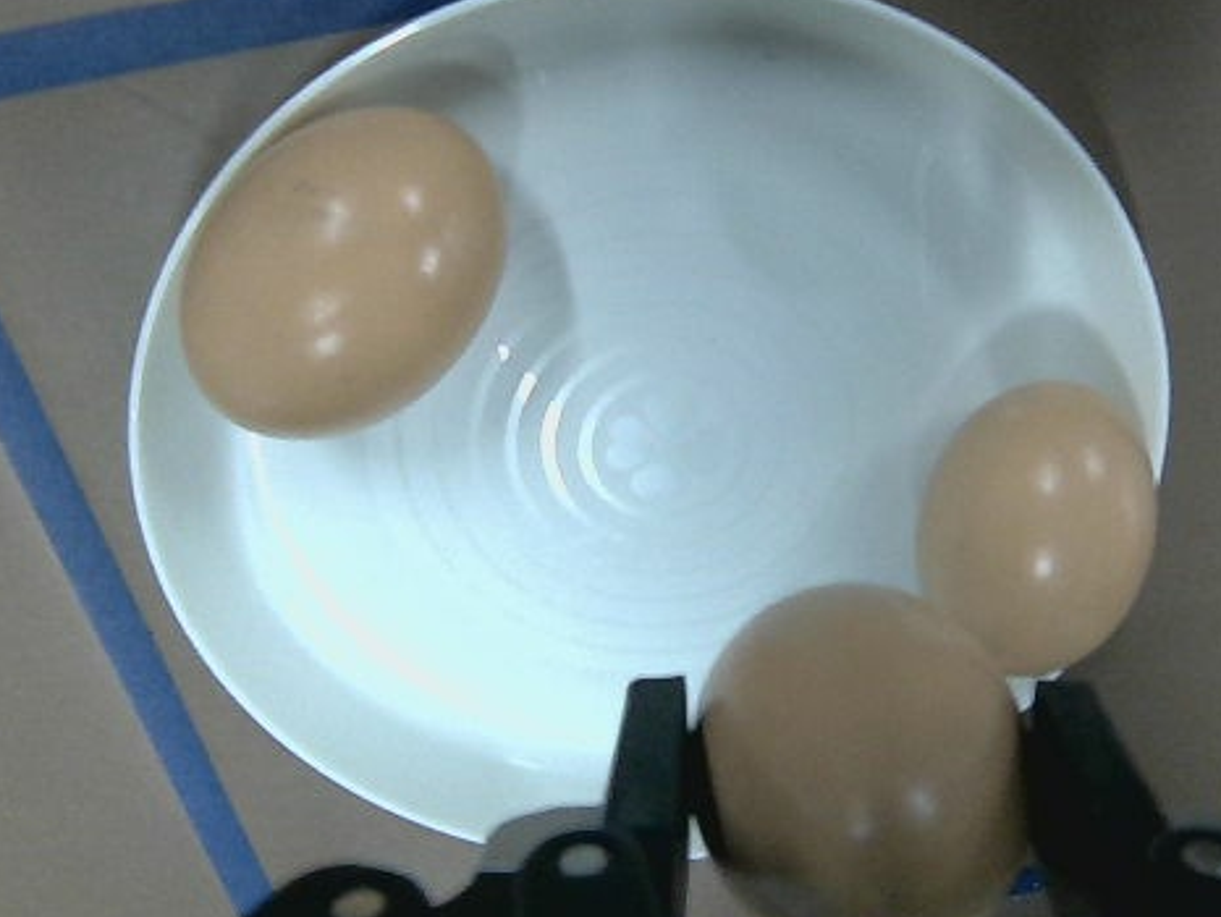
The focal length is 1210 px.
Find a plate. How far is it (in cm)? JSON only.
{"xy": [685, 203], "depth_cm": 20.9}
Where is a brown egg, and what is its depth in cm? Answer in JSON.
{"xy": [860, 763], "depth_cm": 12.6}
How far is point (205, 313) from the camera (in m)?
0.18
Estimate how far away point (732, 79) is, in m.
0.20
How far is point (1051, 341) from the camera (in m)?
0.23
